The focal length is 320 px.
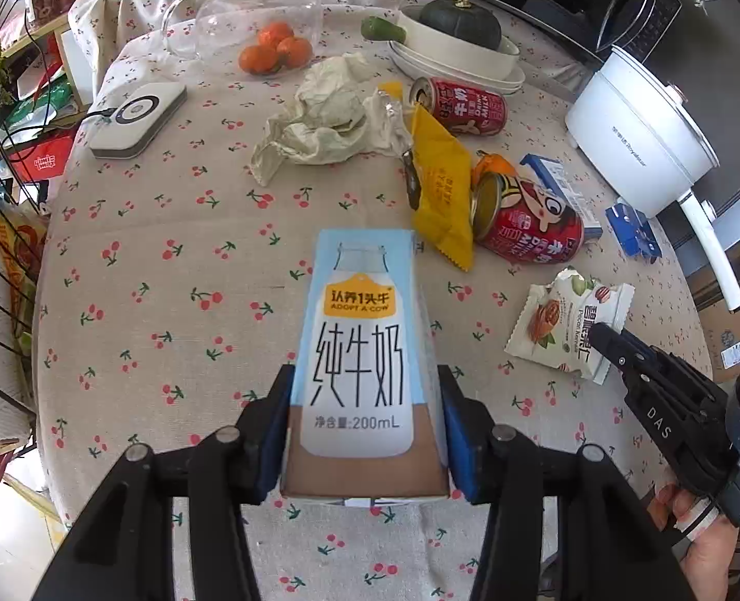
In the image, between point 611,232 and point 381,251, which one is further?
point 611,232

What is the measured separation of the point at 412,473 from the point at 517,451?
29mm

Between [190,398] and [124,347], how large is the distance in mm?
49

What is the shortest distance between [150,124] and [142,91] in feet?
0.231

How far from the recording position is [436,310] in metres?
0.190

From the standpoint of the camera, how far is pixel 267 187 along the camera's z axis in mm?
193

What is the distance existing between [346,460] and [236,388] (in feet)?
0.287

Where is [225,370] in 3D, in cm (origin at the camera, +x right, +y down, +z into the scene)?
(-7.2, 3.6, 14.6)

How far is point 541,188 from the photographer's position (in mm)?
195

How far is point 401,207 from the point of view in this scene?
214mm

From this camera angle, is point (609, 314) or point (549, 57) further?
point (549, 57)

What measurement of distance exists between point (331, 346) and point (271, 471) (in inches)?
1.79

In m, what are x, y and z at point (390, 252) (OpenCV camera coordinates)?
(0.008, -0.019, 0.125)

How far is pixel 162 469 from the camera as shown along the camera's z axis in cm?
6.2

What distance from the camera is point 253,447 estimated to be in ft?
0.229

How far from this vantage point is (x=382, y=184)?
21.8 cm

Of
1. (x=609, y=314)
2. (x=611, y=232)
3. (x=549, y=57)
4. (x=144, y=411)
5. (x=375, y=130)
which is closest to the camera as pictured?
(x=144, y=411)

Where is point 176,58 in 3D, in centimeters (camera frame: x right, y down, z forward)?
(-21.9, -27.5, 22.9)

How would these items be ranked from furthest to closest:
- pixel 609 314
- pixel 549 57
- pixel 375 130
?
pixel 549 57, pixel 375 130, pixel 609 314

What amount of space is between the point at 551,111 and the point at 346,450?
55.1 cm

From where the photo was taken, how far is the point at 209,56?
243mm

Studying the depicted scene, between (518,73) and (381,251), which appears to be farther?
(518,73)

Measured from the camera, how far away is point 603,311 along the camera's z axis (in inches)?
6.93
